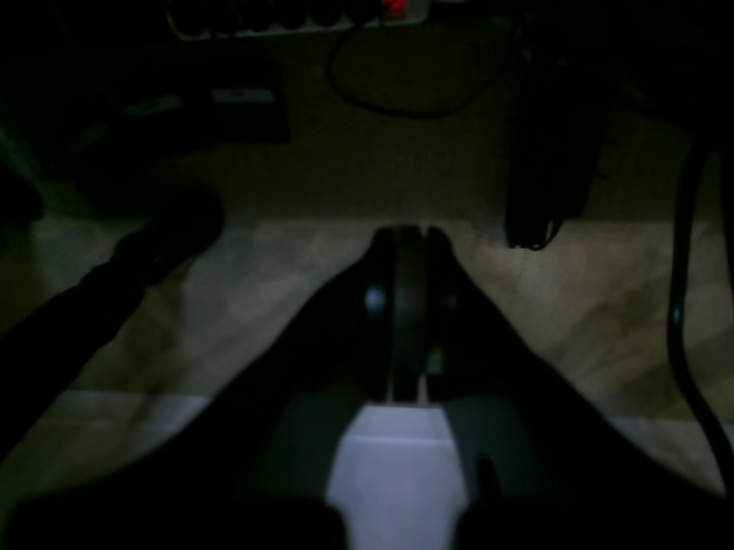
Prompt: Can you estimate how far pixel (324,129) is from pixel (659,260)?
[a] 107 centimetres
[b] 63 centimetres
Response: b

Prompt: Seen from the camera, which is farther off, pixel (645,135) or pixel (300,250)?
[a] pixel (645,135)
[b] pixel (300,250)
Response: b

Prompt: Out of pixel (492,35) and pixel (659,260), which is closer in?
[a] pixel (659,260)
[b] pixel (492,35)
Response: b

